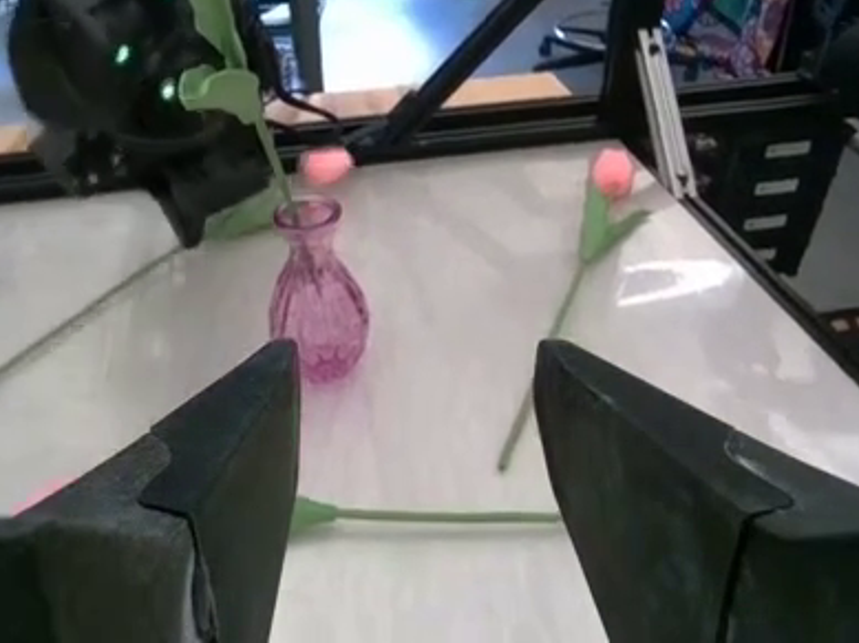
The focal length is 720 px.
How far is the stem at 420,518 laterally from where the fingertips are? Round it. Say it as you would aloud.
Two centimetres to the right.
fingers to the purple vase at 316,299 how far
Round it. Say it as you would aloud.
Twenty-nine centimetres.
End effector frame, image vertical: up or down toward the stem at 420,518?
Down.
